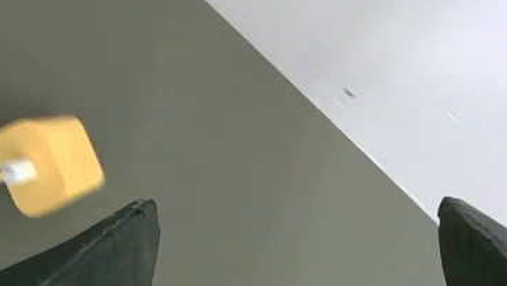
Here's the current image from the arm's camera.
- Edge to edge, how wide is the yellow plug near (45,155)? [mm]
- That'd be about 47 millimetres.
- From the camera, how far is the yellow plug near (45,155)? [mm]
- Approximately 265 millimetres.
